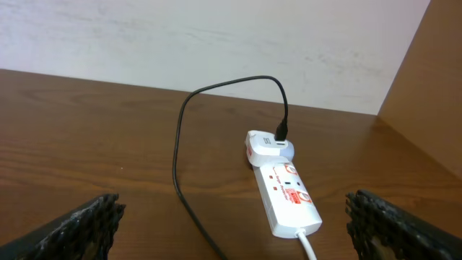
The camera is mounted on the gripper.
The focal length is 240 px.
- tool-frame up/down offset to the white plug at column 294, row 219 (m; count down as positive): 0.135
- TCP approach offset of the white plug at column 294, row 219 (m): 0.130
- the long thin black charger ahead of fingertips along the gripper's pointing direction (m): 0.249
